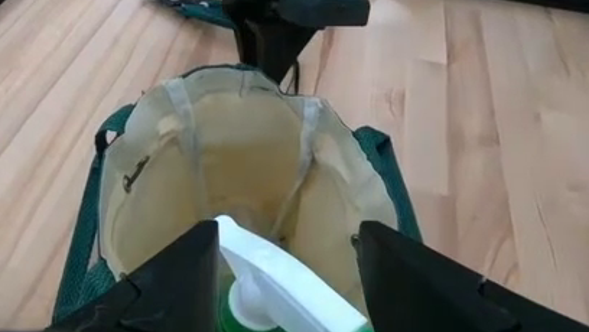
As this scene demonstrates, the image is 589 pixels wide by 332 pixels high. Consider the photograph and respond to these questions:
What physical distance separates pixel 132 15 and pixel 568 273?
0.506 m

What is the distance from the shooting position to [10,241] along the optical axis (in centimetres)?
33.4

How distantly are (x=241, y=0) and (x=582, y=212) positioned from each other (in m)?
0.342

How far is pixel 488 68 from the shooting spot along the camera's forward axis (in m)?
0.547

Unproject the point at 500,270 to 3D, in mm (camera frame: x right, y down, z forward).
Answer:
(158, 81, 379)

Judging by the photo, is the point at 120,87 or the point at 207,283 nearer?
the point at 207,283

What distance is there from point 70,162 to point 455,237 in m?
0.330

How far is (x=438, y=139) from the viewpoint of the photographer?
0.464m

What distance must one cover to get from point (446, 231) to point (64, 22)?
0.462 m

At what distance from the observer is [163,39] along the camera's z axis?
513 millimetres

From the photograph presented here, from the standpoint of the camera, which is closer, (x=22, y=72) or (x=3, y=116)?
(x=3, y=116)

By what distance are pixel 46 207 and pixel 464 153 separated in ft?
1.223

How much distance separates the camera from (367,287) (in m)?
0.101

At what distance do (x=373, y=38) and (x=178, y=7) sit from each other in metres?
0.232

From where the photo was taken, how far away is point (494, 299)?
0.070m

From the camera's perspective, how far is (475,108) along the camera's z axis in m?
0.500

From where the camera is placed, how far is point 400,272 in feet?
0.277

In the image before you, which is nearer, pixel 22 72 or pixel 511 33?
pixel 22 72

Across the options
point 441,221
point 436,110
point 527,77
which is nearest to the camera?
point 441,221

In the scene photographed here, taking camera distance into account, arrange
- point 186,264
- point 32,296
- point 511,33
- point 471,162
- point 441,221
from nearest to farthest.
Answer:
point 186,264
point 32,296
point 441,221
point 471,162
point 511,33

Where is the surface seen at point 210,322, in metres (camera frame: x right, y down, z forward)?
(-0.017, 0.032, 0.094)

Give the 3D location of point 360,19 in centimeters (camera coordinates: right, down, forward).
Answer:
(4.2, -9.7, 31.4)

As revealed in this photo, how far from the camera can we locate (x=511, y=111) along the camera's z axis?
1.651 ft
